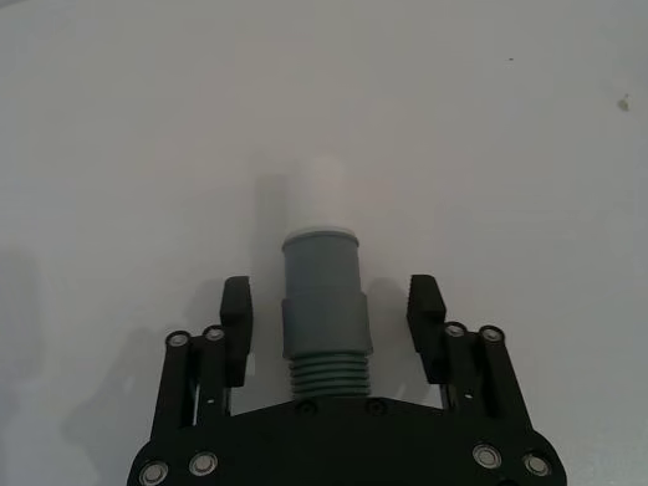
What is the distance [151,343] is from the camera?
0.528ft

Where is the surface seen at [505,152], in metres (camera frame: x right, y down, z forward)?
(0.067, -0.034, 0.181)

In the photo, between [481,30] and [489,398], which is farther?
[481,30]

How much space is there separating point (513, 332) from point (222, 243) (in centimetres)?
10.1

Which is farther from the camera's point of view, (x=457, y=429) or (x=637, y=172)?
(x=637, y=172)

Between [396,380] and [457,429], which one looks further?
[396,380]

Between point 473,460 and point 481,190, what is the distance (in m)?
0.096

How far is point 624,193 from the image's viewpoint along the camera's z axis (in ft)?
0.592

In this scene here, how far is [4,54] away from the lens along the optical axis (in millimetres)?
205

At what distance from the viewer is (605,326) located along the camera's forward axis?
158 millimetres

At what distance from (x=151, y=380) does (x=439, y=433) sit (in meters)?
0.094

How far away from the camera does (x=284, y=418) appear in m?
0.114

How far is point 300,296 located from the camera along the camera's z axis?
0.152 meters

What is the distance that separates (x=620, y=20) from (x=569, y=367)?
0.522 feet

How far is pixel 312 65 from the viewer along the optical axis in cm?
19.3

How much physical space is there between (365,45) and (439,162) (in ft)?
0.193

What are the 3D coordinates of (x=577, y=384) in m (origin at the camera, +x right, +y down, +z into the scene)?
(0.077, 0.043, 0.150)

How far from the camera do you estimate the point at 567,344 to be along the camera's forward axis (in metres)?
0.155

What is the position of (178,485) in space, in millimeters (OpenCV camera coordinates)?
(-30, 49, 99)

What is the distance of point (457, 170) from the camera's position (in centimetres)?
17.6

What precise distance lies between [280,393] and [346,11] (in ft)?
0.503
